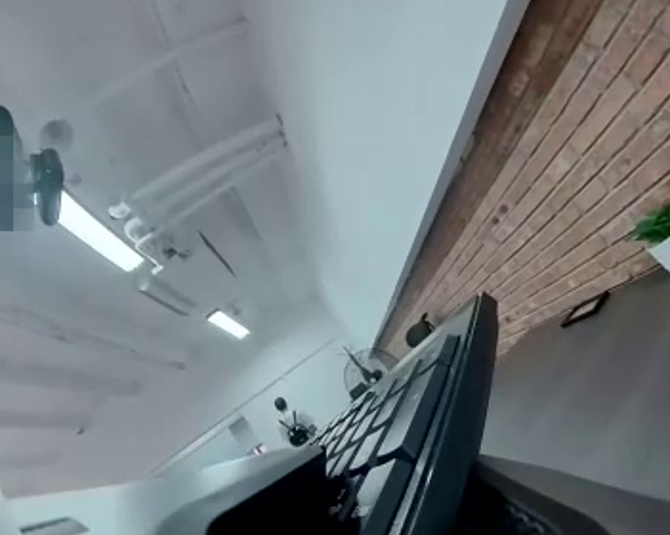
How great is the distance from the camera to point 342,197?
1797 millimetres

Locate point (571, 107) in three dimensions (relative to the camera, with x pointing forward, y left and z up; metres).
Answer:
(0.527, -0.552, 0.418)

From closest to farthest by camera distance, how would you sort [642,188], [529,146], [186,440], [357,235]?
[642,188] < [529,146] < [357,235] < [186,440]

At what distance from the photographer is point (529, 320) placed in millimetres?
1039

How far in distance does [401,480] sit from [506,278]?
1.20m

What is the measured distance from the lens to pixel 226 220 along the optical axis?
110.89 inches

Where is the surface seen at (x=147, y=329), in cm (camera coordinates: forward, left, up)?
(351.6, 249.6, -74.2)

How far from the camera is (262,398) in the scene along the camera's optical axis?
440.9 centimetres

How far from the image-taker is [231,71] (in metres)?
1.78

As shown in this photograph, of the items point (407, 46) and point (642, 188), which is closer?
point (642, 188)

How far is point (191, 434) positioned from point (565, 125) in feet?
18.20

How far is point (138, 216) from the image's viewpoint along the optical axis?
1.84m

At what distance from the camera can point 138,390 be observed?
4.24 meters

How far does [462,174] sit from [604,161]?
522 millimetres

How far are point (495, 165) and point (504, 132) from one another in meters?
0.12

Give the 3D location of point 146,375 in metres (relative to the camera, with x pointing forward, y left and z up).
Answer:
(4.203, 3.156, -1.644)

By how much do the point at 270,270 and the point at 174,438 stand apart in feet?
10.70

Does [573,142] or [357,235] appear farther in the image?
[357,235]

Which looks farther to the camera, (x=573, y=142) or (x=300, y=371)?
(x=300, y=371)

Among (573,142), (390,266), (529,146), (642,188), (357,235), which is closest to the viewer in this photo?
(642,188)

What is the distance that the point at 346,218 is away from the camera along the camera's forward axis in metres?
1.94

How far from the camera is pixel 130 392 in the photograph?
418.2cm

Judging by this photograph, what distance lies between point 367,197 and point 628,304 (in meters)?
1.24
